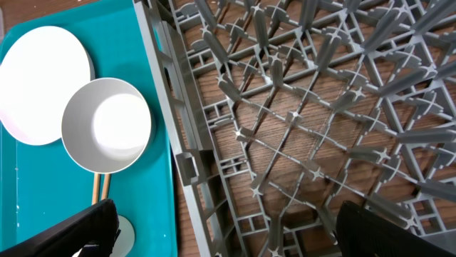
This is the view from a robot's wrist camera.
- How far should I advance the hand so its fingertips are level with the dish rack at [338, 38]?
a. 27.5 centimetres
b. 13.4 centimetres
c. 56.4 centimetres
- b
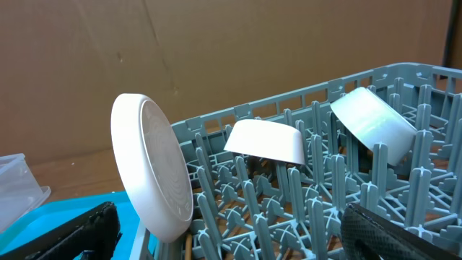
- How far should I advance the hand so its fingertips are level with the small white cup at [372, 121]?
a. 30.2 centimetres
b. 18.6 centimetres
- b
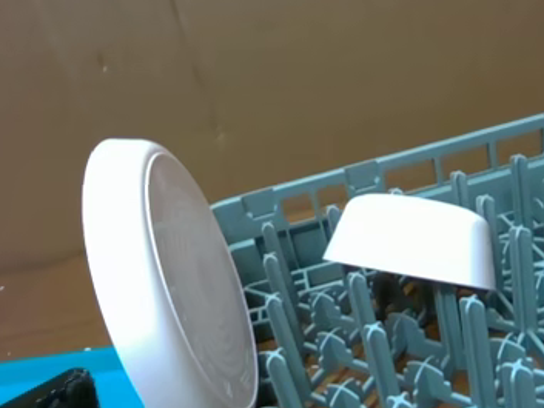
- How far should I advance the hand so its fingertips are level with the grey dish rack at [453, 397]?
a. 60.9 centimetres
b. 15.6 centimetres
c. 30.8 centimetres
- b
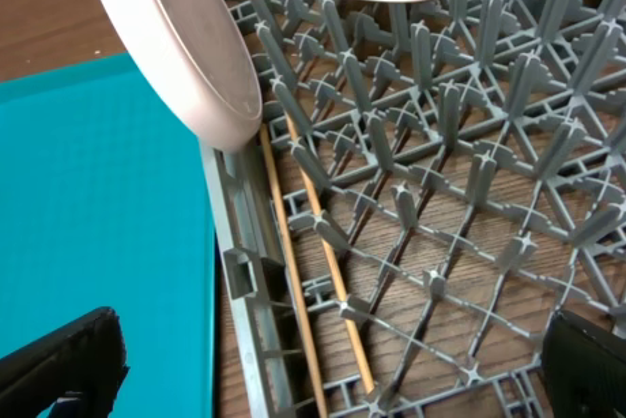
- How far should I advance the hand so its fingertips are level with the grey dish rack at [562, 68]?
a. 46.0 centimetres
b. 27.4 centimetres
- b
